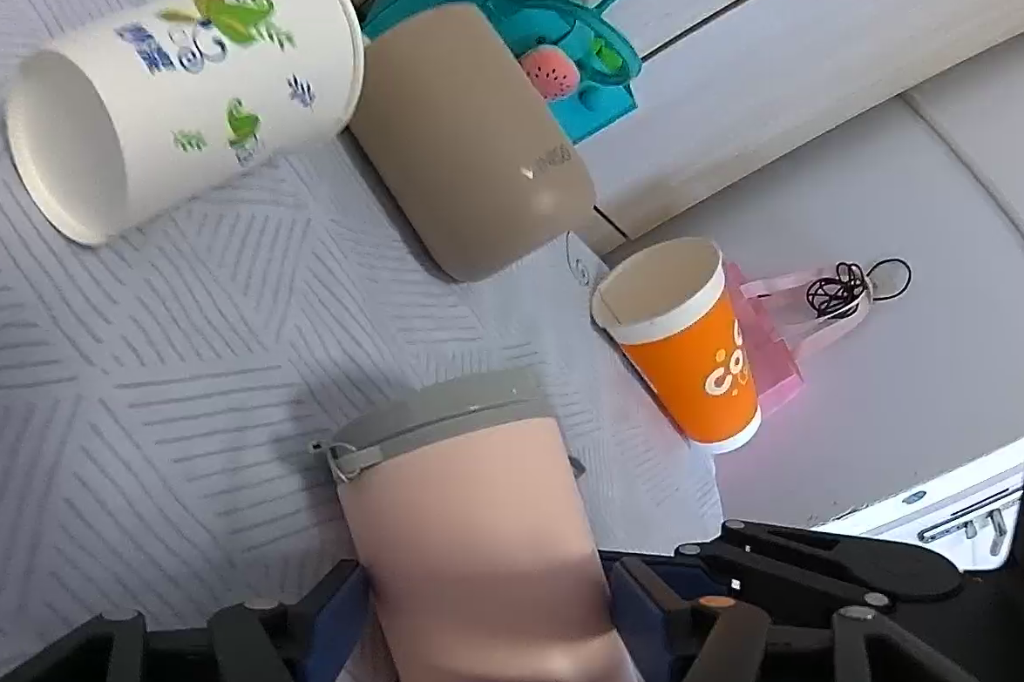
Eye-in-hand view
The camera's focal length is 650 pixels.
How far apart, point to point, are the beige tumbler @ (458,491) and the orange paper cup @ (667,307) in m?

A straight line from the beige tumbler @ (458,491) to the orange paper cup @ (667,307) would be 0.253 m long.

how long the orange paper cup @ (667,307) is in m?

From one end to the other, the orange paper cup @ (667,307) is roughly 0.132 m.

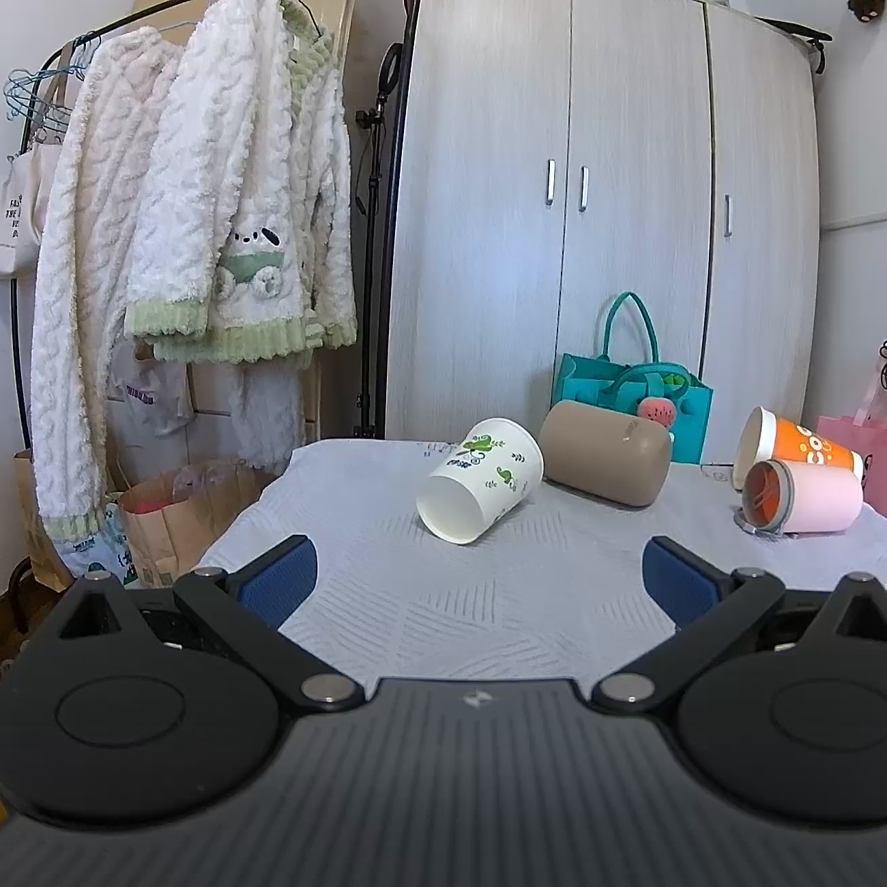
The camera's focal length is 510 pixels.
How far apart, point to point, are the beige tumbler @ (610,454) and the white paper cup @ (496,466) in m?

A straight line from the beige tumbler @ (610,454) to the white paper cup @ (496,466) would be 0.111 m long.

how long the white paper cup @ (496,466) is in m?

From one end to the other, the white paper cup @ (496,466) is roughly 0.097 m.

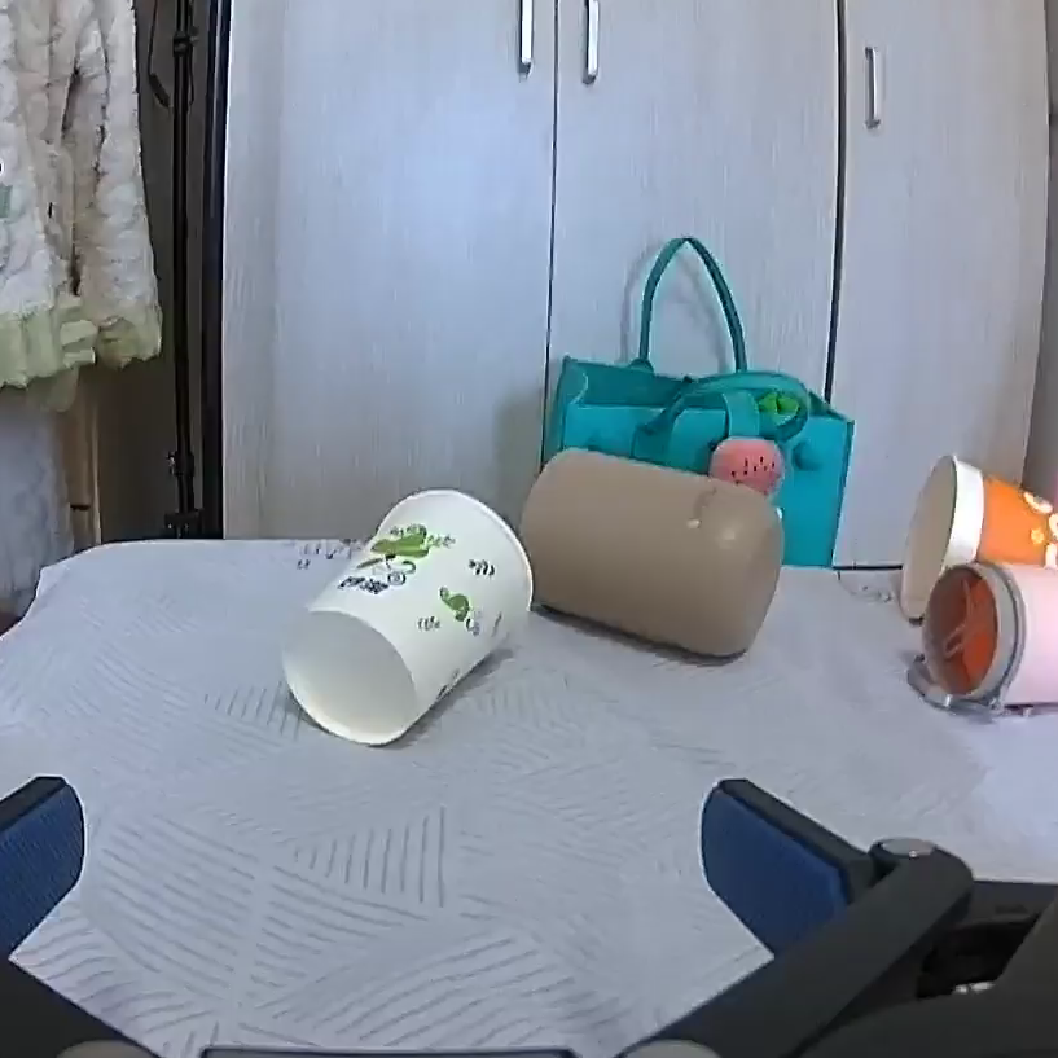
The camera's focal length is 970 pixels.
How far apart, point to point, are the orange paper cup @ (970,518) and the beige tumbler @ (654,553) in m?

A straight line from the orange paper cup @ (970,518) to the beige tumbler @ (654,553) would be 0.181 m long.

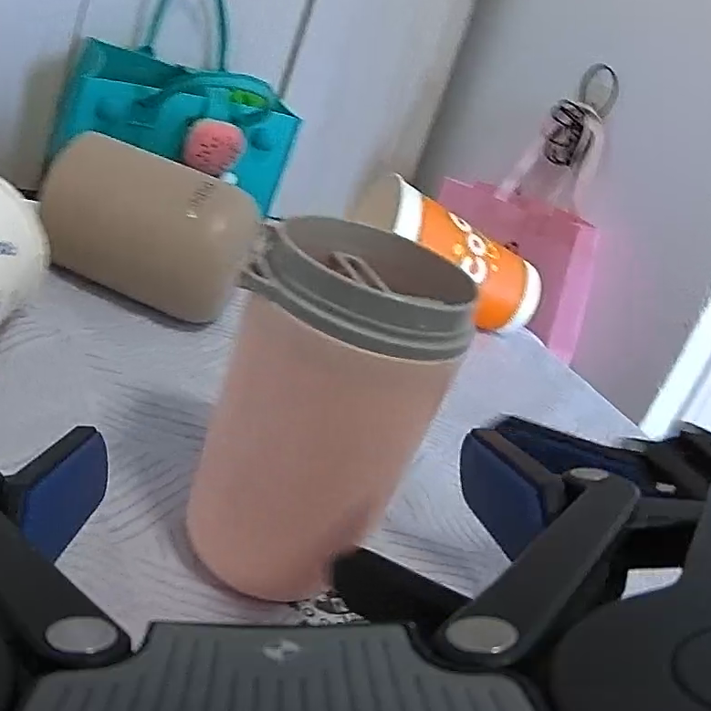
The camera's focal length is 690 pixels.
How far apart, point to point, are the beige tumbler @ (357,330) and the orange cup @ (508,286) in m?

A straight line from the beige tumbler @ (357,330) to the orange cup @ (508,286) would be 0.337 m long.

